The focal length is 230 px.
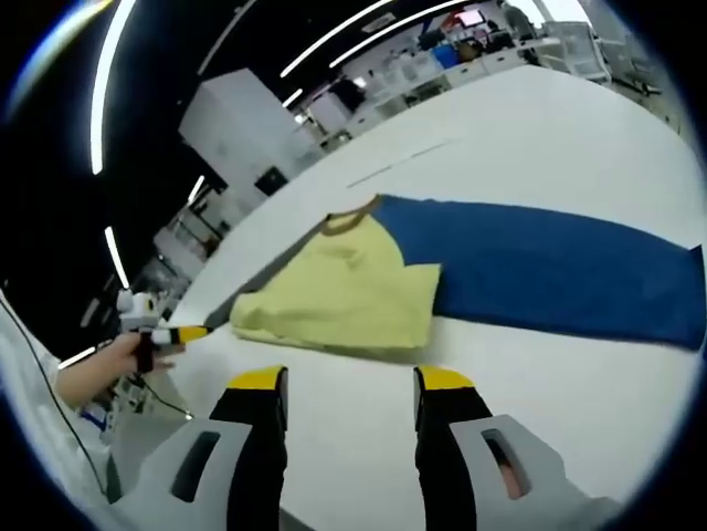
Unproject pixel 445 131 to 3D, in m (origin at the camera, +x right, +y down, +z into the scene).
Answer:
(0.210, -0.294, 0.420)

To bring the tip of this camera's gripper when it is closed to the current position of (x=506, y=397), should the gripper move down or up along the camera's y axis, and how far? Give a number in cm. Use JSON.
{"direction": "down", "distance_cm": 2.3}

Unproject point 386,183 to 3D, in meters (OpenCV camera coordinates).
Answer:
(0.068, -0.154, 0.415)

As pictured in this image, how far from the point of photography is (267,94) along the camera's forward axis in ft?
8.905

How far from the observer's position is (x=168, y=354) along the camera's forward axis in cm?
29.7

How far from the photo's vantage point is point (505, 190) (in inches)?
8.17

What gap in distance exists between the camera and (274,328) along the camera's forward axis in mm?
298

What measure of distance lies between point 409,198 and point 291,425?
12.74 inches

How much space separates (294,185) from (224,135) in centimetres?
237.4

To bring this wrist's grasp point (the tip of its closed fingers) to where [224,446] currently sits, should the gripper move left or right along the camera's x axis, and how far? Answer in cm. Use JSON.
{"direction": "left", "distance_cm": 4.9}

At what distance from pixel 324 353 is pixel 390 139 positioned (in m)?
0.623

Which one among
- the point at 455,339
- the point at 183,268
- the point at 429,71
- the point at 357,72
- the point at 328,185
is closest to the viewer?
the point at 455,339

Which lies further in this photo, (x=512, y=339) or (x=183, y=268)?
(x=183, y=268)

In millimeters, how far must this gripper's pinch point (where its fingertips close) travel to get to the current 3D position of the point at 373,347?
53

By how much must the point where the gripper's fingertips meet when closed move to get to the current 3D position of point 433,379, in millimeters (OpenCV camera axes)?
(24, -7, -41)

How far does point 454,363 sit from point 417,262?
4.31 inches

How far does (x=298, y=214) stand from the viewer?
0.655 metres

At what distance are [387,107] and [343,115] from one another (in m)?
0.552

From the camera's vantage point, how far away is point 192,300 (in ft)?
3.409

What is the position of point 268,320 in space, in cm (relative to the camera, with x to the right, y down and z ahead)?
(-11.0, 7.4, 30.3)

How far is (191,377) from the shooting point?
0.412 metres

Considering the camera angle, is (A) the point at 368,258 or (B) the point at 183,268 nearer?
(A) the point at 368,258

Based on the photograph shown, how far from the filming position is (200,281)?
125.0 centimetres

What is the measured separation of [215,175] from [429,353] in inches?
151.08

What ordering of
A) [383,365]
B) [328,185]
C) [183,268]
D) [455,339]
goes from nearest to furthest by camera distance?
[455,339] → [383,365] → [328,185] → [183,268]

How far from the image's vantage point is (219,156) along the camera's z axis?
2.735m
